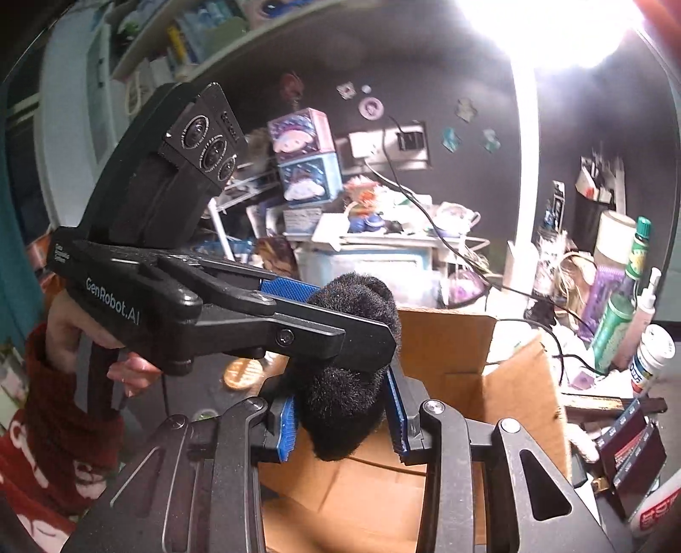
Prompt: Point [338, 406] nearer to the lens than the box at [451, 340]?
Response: yes

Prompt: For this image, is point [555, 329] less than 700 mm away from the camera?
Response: yes

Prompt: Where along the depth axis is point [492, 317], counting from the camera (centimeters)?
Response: About 18 cm from the camera.

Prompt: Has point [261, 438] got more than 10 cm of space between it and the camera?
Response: no

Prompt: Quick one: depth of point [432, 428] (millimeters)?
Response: Approximately 72 mm.

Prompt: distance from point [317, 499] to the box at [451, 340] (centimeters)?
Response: Somewhere around 21 cm.

